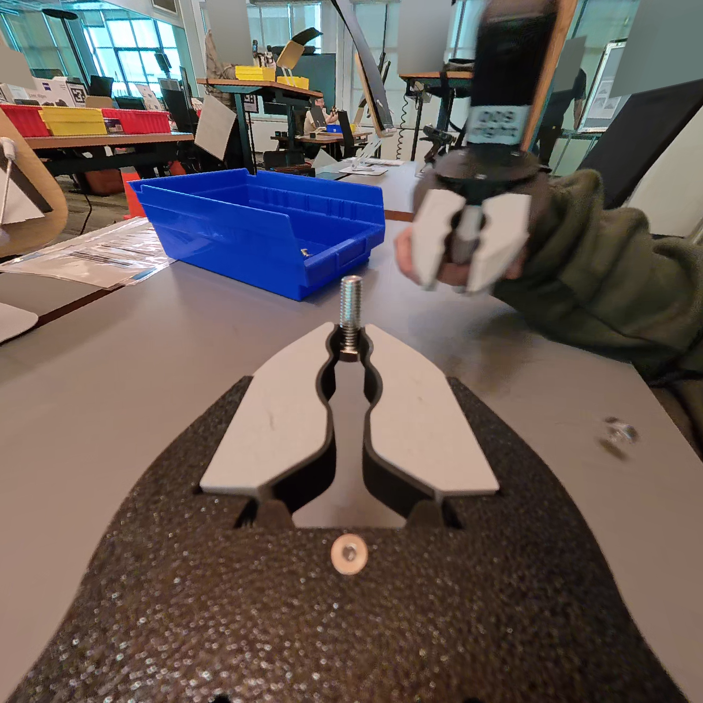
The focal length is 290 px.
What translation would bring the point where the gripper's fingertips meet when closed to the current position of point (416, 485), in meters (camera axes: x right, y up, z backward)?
(0.015, -0.040, 0.079)

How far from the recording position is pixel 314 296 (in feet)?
1.235

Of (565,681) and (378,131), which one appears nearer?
(565,681)

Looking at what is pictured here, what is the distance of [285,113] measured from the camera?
15.631 feet

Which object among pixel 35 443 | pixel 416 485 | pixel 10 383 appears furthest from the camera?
pixel 10 383

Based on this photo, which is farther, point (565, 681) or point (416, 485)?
point (416, 485)

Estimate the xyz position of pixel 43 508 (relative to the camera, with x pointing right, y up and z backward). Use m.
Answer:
(-0.173, -0.089, -0.166)

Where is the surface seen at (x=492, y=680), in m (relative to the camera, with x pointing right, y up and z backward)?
(0.018, -0.041, -0.037)

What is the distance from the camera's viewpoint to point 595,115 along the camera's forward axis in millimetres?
1388

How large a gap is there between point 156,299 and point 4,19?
8.387 meters

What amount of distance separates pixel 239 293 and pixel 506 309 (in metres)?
0.339

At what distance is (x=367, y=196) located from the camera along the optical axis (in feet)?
1.482

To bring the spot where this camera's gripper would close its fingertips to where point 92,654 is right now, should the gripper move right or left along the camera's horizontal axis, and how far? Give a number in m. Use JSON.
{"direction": "left", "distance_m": 0.034}

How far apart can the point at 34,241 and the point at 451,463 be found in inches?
14.88

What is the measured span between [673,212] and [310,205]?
422.7 centimetres

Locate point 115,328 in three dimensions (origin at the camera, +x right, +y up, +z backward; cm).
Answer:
(-24.4, 2.3, -30.5)

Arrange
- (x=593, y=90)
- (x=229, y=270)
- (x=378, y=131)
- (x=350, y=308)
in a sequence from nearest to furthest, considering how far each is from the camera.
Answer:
1. (x=350, y=308)
2. (x=229, y=270)
3. (x=378, y=131)
4. (x=593, y=90)

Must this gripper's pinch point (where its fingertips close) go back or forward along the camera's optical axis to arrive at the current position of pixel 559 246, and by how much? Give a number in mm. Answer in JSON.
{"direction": "forward", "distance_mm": 123}

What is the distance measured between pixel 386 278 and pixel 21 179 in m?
0.377

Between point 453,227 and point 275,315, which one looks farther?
point 275,315

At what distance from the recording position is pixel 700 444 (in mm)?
228

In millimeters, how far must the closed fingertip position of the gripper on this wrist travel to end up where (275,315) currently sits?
217

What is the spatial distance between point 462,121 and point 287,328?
4.222m

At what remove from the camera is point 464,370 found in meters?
0.273

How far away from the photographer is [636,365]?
303mm

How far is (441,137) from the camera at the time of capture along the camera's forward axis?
3.719 feet

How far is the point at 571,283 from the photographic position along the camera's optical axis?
276 mm
